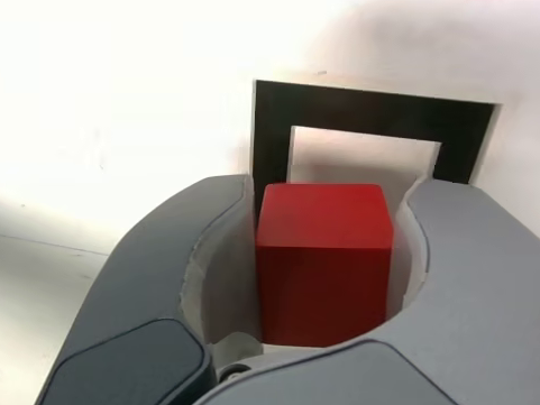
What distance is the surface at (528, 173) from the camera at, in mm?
187 millimeters from the camera.
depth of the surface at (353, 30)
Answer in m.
0.171 meters or so.
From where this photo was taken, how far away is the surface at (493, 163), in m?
Looks like 0.187 meters.
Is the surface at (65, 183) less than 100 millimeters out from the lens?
No.
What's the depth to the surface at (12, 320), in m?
About 0.303 meters.
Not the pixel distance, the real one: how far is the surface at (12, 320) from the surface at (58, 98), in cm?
My estimate is 18.5 centimeters.
